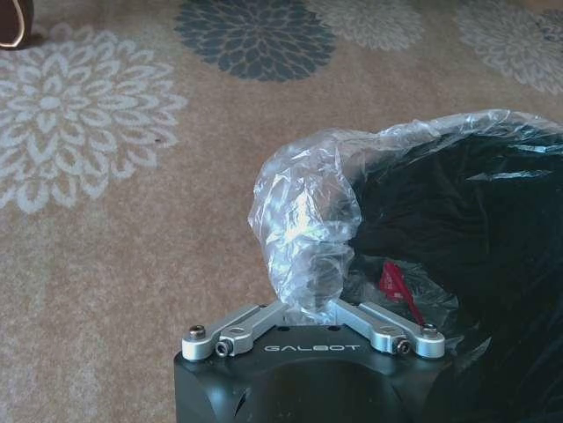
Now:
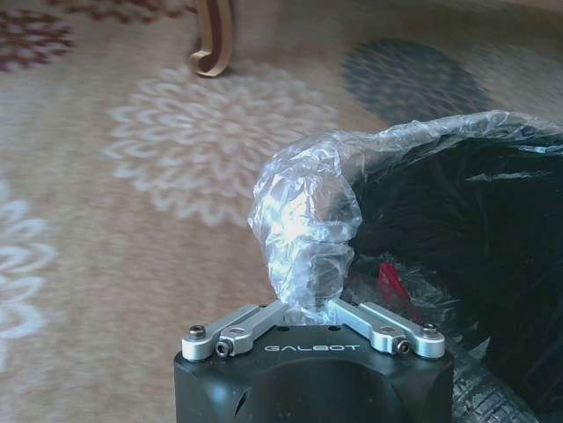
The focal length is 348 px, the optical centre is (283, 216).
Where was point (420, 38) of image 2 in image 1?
out of view
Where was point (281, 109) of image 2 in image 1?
[108, 74]
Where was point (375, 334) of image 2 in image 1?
moved
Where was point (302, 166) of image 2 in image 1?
moved
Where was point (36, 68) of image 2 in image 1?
out of view
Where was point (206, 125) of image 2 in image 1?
[16, 103]
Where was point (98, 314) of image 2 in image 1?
out of view
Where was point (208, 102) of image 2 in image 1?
[17, 77]
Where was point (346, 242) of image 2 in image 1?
moved
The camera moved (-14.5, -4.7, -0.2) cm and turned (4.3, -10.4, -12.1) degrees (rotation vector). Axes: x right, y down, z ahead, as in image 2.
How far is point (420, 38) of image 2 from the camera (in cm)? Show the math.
Match in image 1: out of view, so can't triangulate
Estimated depth ≈ 94.3 cm
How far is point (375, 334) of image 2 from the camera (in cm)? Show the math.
Match in image 1: it moved, so can't triangulate
Estimated depth ≈ 12.4 cm
